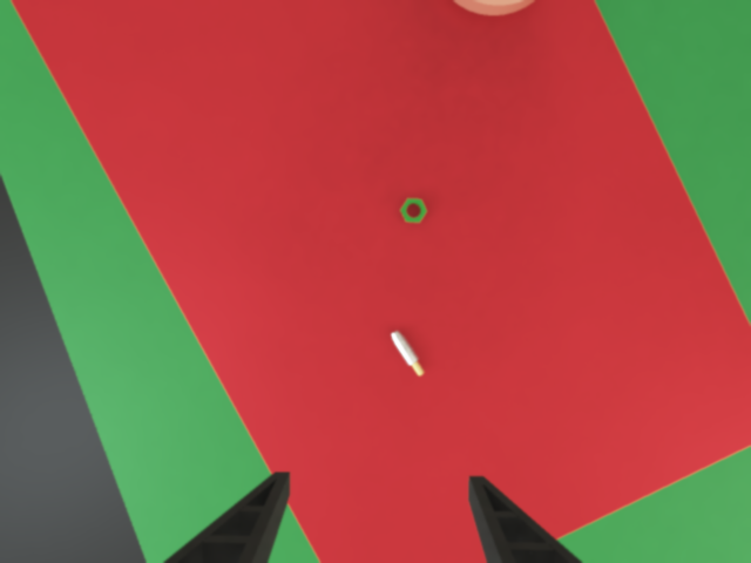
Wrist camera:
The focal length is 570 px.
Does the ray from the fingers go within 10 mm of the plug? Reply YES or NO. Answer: NO
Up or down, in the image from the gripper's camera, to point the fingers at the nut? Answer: up
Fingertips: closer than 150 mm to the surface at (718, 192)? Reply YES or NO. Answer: NO
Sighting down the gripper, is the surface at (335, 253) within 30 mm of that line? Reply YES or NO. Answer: NO
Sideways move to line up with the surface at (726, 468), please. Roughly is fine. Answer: 253 mm to the right
